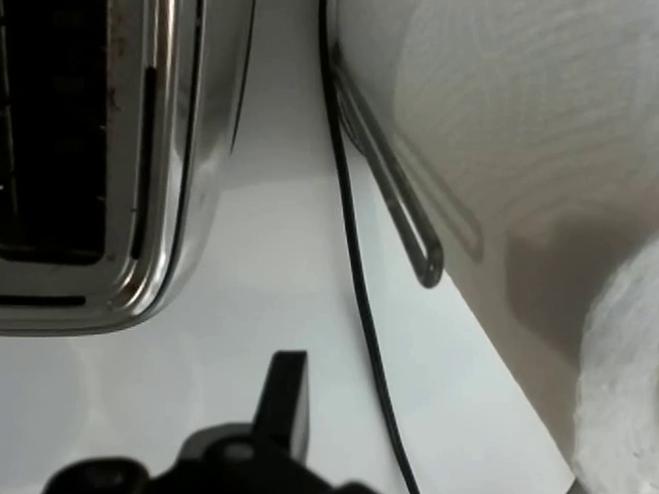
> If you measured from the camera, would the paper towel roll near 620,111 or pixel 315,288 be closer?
The paper towel roll near 620,111
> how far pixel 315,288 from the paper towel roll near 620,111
12.4 in
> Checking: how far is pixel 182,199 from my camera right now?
9.8 in
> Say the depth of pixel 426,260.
8.6 in
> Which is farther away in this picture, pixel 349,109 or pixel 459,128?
Pixel 349,109
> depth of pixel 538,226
7.6 in
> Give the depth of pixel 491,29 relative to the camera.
9.3 in
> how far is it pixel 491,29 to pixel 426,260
3.1 in
